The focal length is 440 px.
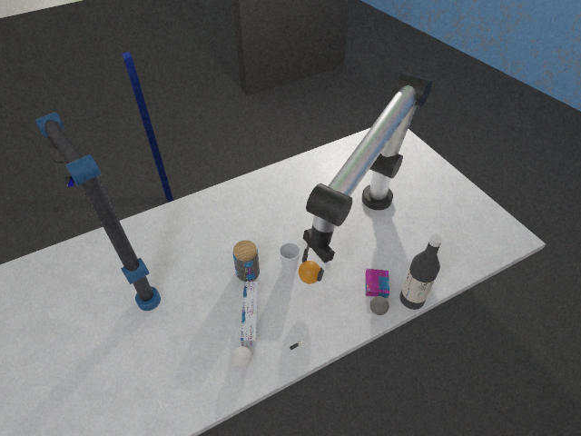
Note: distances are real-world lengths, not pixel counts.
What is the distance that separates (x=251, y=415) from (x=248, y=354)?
71.5 centimetres

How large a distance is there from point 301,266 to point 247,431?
0.844m

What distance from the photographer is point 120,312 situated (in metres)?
1.337

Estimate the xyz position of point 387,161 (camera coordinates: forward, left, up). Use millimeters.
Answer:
(1465, -321, 188)

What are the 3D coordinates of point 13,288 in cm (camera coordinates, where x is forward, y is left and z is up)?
(139.0, 90.2, -22.9)

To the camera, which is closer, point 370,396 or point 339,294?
point 339,294

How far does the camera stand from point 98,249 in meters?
1.496

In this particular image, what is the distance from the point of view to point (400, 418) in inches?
69.78

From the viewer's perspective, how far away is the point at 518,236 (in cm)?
153.9

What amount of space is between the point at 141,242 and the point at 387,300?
0.851 metres

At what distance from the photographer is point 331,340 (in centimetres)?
128.1

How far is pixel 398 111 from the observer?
130.7 cm

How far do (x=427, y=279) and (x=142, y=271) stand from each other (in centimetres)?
79.4

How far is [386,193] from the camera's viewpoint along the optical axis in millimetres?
1590

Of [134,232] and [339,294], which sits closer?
[339,294]

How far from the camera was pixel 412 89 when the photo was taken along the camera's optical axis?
1357 mm

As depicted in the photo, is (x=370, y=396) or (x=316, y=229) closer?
(x=316, y=229)

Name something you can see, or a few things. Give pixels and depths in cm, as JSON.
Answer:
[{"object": "cup", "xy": [290, 253], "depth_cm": 143.1}, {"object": "bottle", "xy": [421, 275], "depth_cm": 121.7}, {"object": "jar", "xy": [246, 261], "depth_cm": 132.6}, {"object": "box", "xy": [377, 282], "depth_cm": 137.9}]
